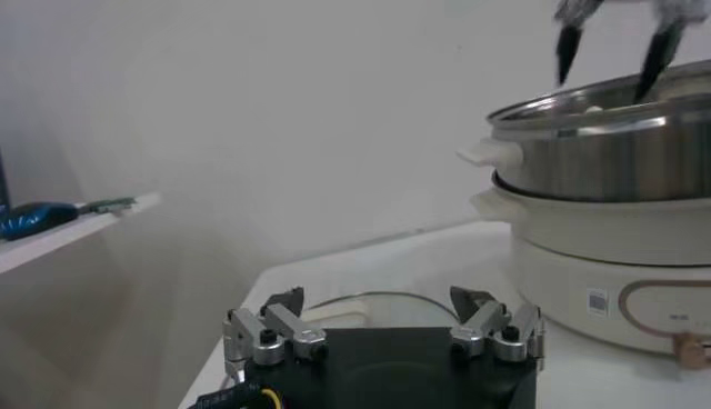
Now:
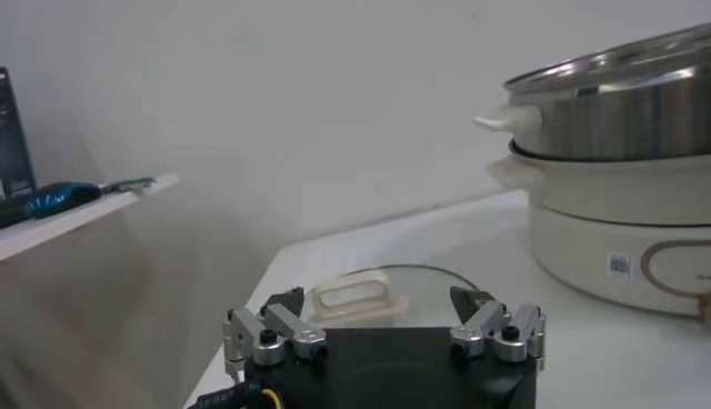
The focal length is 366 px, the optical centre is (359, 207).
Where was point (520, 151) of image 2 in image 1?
[503, 185]
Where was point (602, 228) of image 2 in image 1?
[582, 265]
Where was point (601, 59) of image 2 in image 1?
[580, 94]
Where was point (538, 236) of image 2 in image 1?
[520, 268]
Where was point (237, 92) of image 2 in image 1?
[223, 113]
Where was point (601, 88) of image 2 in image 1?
[579, 131]
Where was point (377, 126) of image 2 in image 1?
[363, 149]
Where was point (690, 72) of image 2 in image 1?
[662, 121]
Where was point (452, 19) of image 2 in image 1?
[439, 48]
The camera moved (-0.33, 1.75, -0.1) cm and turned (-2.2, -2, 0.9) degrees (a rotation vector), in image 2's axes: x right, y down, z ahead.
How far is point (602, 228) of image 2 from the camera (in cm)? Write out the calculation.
Match in image 1: (582, 265)
Lens distortion: small
With the camera's turn undone = (582, 265) rotated by (2.2, 2, -0.9) degrees = (599, 248)
Parallax in y = 248 - 228 = 20 px
Pixels from centre = 248 - 207 = 41 px
Depth = (focal length × move down - pixels from centre × move ahead) / parallax = (366 × 1.75 - 41 × (-0.1)) / 20 = (640.5 - (-4.1)) / 20 = 644.6 / 20 = 32.2 cm
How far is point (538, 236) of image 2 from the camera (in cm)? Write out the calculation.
Match in image 1: (520, 268)
Lens distortion: small
With the camera's turn undone = (520, 268) rotated by (2.2, 2, -0.9) degrees = (535, 252)
Parallax in y = 252 - 236 = 16 px
Pixels from centre = 252 - 207 = 45 px
Depth = (focal length × move down - pixels from centre × move ahead) / parallax = (366 × 1.75 - 45 × (-0.1)) / 16 = (640.5 - (-4.5)) / 16 = 645 / 16 = 40.3 cm
